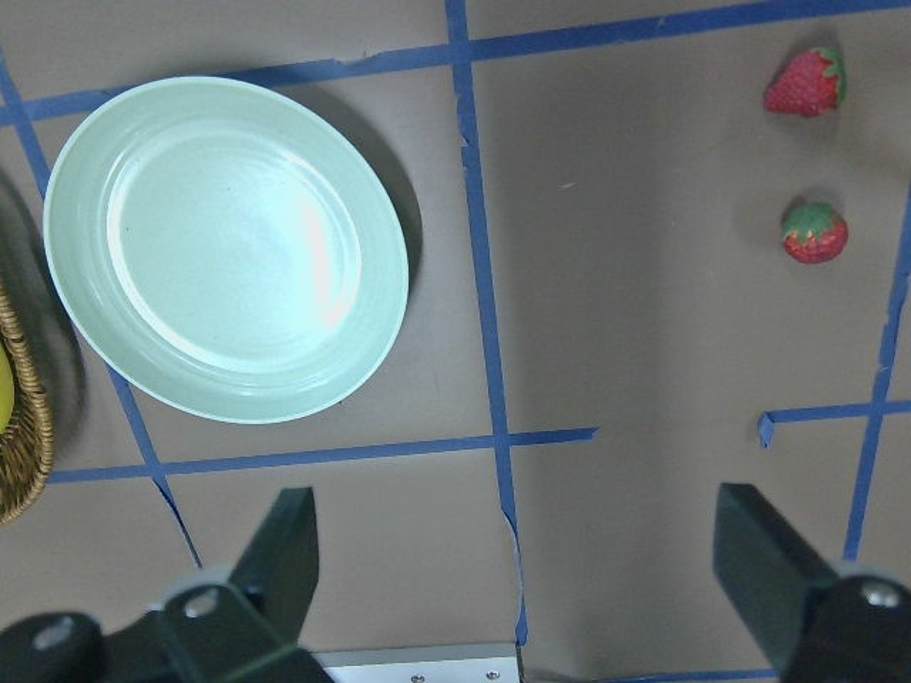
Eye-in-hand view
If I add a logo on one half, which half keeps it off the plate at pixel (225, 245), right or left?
Right.
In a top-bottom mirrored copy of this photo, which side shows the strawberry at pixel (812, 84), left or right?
Right.
